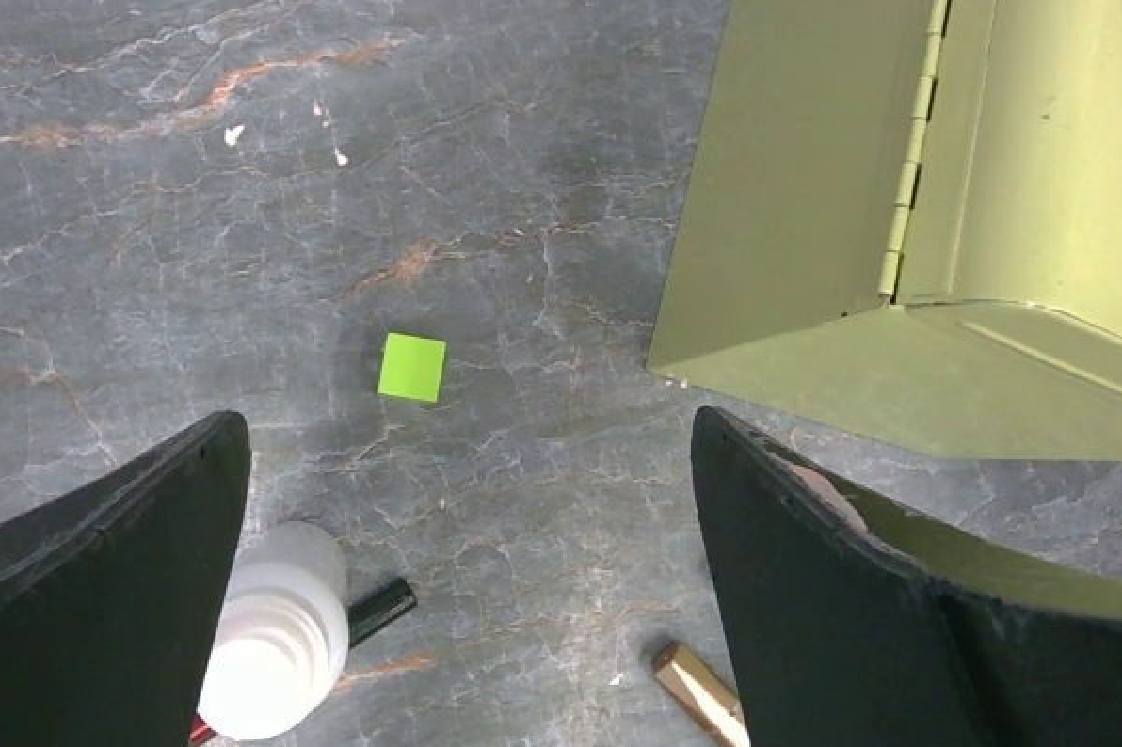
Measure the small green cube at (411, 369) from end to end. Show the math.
Actual span: about 2.6 cm
Edges: (407, 398), (417, 335)
Span in the image = sqrt((417 - 407)^2 + (398 - 335)^2) = 64 px
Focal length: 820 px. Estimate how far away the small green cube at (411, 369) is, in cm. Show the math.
Depth = focal length * actual span / span in the image = 820 * 2.6 / 64 = 33.3 cm
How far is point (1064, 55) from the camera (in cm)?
18.6
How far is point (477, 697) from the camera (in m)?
0.338
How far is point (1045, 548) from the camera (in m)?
0.388
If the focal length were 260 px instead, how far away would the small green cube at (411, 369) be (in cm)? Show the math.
Depth = focal length * actual span / span in the image = 260 * 2.6 / 64 = 10.6 cm
